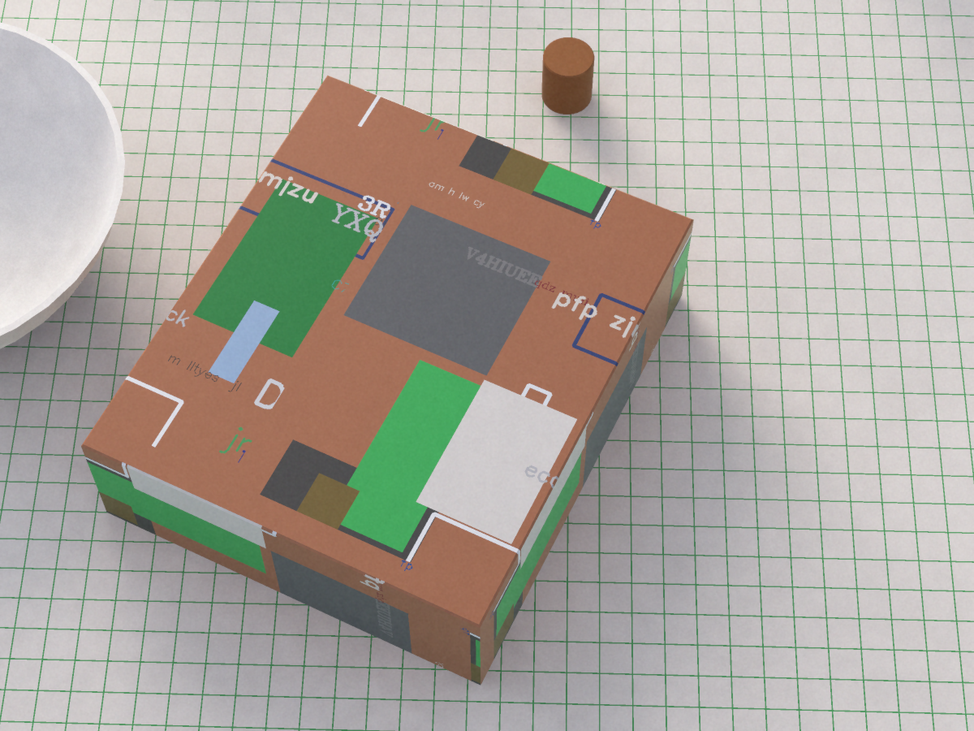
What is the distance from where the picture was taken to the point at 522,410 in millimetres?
755

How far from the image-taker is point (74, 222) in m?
0.852

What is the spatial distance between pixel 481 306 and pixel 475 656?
0.139 m

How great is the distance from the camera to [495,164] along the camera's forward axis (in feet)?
2.667

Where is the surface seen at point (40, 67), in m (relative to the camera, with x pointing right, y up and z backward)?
(-0.194, 0.130, -0.857)

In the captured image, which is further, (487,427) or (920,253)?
(920,253)

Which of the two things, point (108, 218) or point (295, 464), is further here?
point (108, 218)

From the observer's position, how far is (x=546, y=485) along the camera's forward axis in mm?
739

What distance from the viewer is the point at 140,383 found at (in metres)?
0.761

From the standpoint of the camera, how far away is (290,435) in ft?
2.460

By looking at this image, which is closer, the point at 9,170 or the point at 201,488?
the point at 201,488

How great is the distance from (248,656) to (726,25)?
0.377 metres

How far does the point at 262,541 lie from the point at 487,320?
124 mm

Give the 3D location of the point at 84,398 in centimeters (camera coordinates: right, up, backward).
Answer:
(-17.0, -1.4, -82.6)

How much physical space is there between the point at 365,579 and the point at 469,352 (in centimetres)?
10.2

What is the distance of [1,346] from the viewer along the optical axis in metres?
0.793

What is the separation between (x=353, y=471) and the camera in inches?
29.22

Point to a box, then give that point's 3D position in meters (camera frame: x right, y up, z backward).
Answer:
(394, 374), at (-0.036, -0.003, -0.763)
